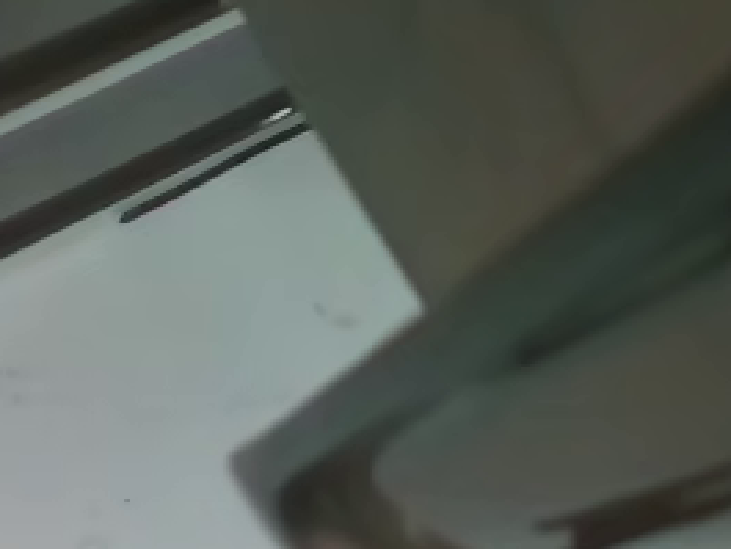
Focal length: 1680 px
Out of the spot at (279,136) and the spot at (26,20), the one further from the camera is the spot at (279,136).
From the lens, the spot at (153,481) is about 310 millimetres away.
The depth of the spot at (117,343) is 312 millimetres.
The estimated distance from the spot at (279,136) to the spot at (324,500) is 229 millimetres.
In this photo, of the spot at (324,500) and the spot at (194,302), the one closer to the camera is the spot at (324,500).
The distance from the camera to the spot at (100,478) is 309 millimetres.
